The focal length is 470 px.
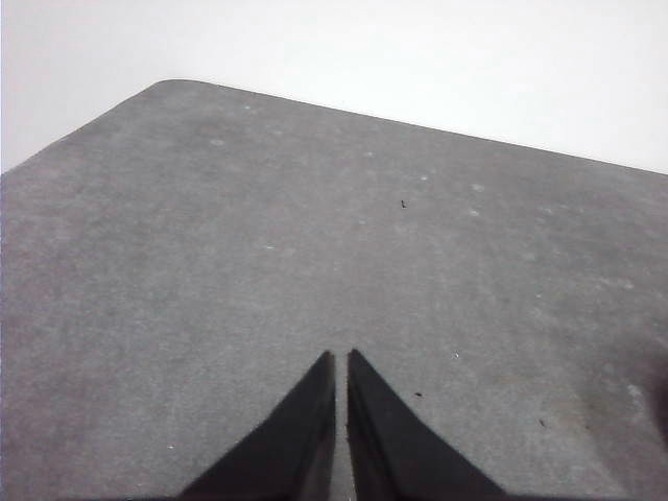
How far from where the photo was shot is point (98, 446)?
21.7cm

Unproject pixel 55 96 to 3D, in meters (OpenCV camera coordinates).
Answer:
(-0.430, -0.233, 0.716)

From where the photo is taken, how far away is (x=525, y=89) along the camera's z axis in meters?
0.690

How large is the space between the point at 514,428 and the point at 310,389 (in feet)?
0.692

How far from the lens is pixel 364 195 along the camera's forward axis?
48.7 cm

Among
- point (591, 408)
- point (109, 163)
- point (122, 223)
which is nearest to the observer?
point (591, 408)

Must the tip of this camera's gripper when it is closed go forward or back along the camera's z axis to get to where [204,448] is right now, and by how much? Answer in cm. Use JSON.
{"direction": "forward", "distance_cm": 10.3}

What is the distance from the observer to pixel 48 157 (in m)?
0.438

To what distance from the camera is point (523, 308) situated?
0.368 meters

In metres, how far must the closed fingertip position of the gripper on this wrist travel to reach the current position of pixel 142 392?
0.166

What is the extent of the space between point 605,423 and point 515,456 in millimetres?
73

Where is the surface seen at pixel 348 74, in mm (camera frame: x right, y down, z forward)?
(9, -257, 691)

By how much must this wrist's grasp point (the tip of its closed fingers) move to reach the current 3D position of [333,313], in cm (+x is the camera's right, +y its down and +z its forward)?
(-0.7, 1.3, 20.0)

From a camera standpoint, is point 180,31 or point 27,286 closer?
point 27,286

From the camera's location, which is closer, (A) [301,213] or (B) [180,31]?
(A) [301,213]

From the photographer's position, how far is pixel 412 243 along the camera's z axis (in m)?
0.423

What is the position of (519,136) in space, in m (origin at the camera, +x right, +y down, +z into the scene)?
(0.271, -0.176, 0.727)

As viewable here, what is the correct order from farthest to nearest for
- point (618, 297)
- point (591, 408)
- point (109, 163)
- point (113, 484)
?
point (109, 163), point (618, 297), point (591, 408), point (113, 484)

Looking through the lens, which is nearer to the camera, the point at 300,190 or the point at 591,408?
the point at 591,408

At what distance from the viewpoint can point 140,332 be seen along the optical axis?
0.917ft

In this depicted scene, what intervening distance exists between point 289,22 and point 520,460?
2.007 feet

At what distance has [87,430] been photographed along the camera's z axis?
0.223 m

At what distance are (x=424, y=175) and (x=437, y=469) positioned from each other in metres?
0.509

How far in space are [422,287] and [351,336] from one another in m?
0.087

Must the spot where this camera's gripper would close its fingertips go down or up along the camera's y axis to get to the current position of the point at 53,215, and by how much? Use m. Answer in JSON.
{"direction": "up", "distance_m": 0.057}

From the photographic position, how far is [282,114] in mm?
655

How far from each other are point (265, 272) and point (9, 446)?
0.590 feet
